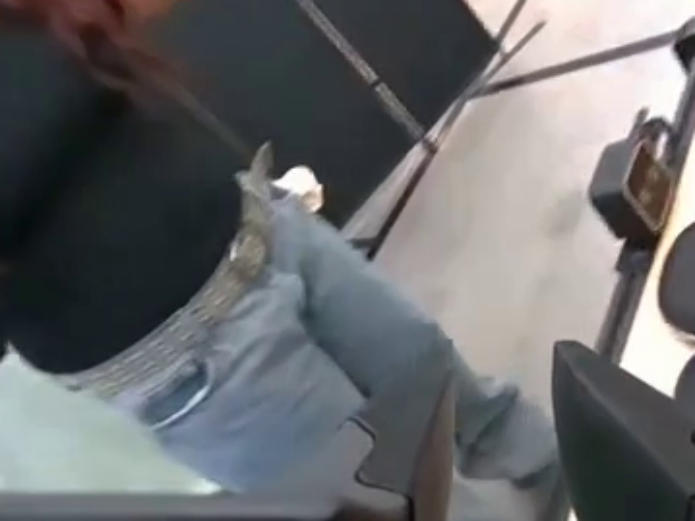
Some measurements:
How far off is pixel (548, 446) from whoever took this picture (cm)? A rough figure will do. 104 cm, roughly.
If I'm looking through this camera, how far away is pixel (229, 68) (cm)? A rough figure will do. It's about 213 cm away.
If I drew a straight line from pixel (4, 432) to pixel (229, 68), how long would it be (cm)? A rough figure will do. I get 124 cm.
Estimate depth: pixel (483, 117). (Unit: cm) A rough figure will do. Its depth is about 228 cm.
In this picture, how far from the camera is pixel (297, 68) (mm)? Close to 2208 mm.
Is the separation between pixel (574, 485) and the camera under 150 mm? yep
